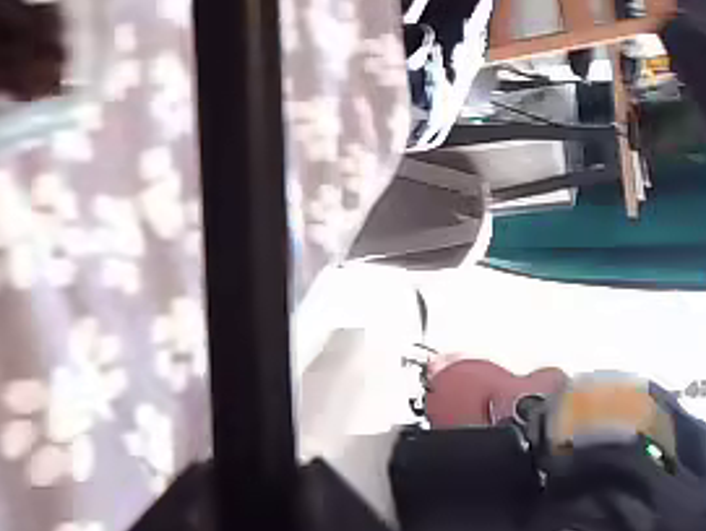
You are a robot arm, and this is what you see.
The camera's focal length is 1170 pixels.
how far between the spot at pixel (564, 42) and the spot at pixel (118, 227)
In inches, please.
81.4 inches
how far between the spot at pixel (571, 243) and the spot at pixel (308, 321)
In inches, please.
133.8 inches
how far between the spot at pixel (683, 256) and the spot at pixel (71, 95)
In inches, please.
147.3 inches
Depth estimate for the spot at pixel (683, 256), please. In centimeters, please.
380.7 centimeters
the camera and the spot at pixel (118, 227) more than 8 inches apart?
Yes
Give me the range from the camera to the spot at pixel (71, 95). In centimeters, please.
22.2 centimeters
